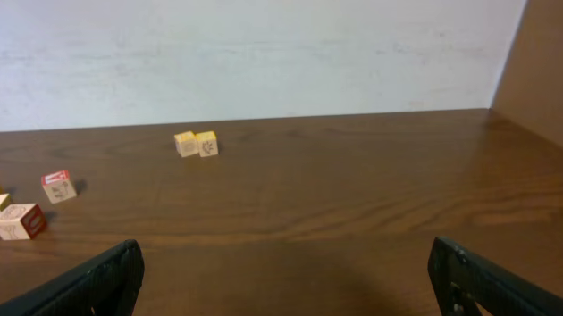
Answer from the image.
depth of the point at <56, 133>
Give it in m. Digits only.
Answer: 0.556
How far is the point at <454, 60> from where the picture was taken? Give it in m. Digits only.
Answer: 0.565
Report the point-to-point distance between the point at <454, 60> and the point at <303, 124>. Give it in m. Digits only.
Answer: 0.322
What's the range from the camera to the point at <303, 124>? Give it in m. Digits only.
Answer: 0.563
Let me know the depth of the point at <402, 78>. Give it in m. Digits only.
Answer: 0.573
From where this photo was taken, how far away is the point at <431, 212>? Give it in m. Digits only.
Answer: 0.344
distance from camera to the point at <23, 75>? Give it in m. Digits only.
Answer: 0.515
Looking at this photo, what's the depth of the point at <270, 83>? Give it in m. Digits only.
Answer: 0.557
